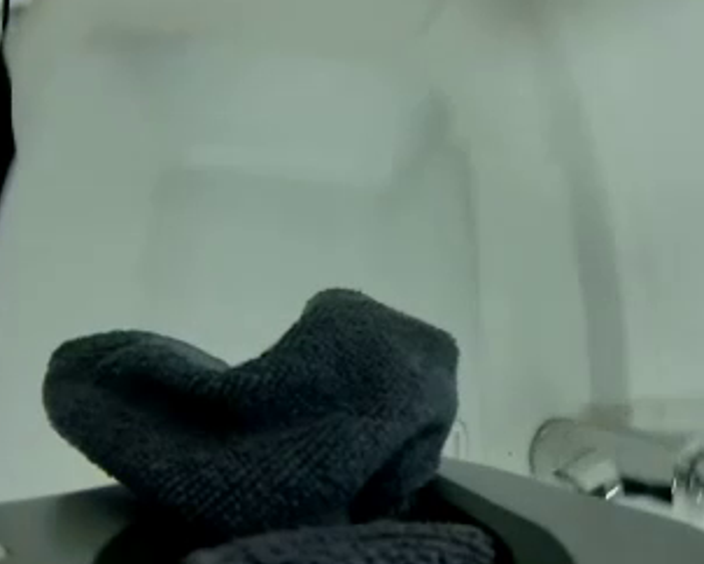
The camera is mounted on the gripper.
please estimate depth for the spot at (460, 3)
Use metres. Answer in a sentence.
The spot at (460, 3) sits 0.347 m from the camera.
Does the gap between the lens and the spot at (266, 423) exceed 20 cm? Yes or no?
no
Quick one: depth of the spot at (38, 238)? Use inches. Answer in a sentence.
The spot at (38, 238) has a depth from the camera of 11.0 in.
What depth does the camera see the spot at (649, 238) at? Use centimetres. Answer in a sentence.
Looking through the camera, the spot at (649, 238) is about 22.3 cm away.
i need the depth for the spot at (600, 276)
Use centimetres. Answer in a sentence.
The range from the camera to the spot at (600, 276) is 26.5 cm.
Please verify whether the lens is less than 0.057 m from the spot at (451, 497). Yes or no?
no
